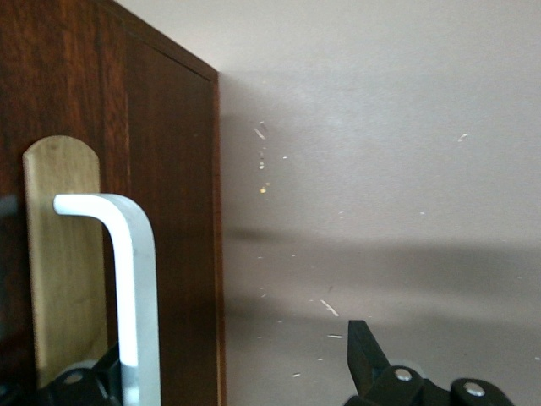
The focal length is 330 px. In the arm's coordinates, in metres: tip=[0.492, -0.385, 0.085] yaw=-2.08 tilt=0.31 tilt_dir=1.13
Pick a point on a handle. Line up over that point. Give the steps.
Handle: at (124, 219)
Where the gripper would land: (297, 274)
Error right in the picture ≈ -0.024 m
Error up in the picture ≈ 0.063 m
Picture right, in the arm's axes = (cos(yaw), sin(yaw)) = (cos(-2.08), sin(-2.08)) = (-0.487, -0.873)
Picture up, in the arm's axes = (-sin(yaw), cos(yaw)) = (0.873, -0.487)
Move = error right · picture right + error up · picture up = -0.024 · (-0.487, -0.873) + 0.063 · (0.873, -0.487) = (0.067, -0.010) m
Target = tip + move = (0.492, -0.385) + (0.067, -0.010) = (0.559, -0.395) m
Length of the move = √(0.067² + (-0.010)²) = 0.068 m
Lined up to begin with (within 0.02 m)? 0.068 ≥ 0.02, so no
